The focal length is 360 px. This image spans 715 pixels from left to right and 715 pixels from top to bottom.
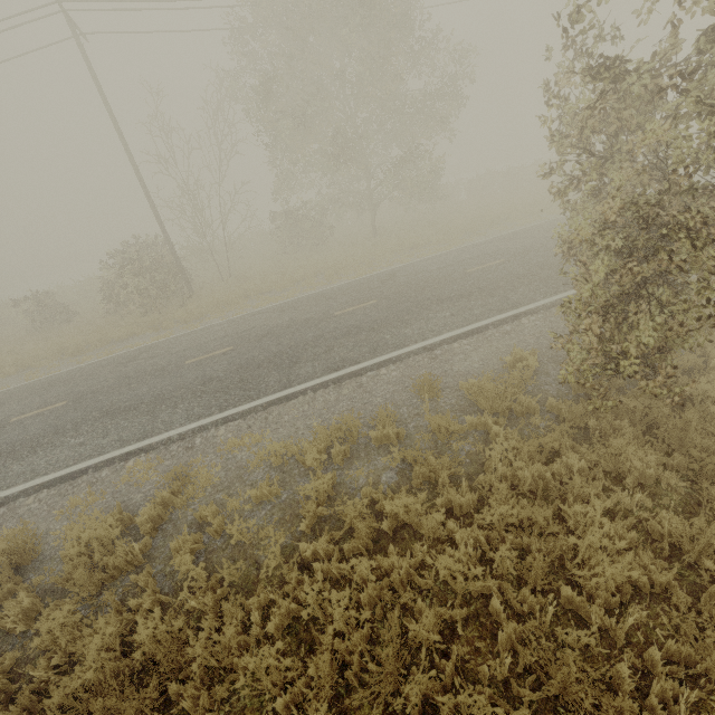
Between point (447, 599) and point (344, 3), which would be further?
point (344, 3)

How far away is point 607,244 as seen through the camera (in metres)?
5.46

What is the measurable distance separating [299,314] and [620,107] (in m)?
9.78

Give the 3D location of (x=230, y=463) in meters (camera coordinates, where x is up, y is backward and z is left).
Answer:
(-2.07, -7.02, 2.49)

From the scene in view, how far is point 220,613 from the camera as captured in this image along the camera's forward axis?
439 cm

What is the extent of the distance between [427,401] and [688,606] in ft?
13.8

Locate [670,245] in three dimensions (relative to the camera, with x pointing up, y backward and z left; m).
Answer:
(1.40, -4.45, -3.90)

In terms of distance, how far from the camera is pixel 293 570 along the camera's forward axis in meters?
4.95

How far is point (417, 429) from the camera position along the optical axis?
668 centimetres

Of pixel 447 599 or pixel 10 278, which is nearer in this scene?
pixel 447 599

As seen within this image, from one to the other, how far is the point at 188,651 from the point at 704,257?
7.14m

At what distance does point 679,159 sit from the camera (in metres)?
4.20

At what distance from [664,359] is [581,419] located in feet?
4.91

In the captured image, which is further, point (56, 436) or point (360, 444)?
point (56, 436)

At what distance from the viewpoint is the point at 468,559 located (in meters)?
4.43

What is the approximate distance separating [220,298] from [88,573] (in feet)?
43.2

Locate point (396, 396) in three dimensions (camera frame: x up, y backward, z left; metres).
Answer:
(-0.83, -7.73, -0.83)

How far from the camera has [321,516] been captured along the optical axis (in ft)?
18.2

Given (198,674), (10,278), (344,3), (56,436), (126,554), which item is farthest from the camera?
(10,278)

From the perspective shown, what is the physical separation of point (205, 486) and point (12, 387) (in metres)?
12.0

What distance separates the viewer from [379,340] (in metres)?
9.76

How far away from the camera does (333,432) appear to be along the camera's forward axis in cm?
682

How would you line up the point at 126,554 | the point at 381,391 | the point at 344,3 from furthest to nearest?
1. the point at 344,3
2. the point at 381,391
3. the point at 126,554
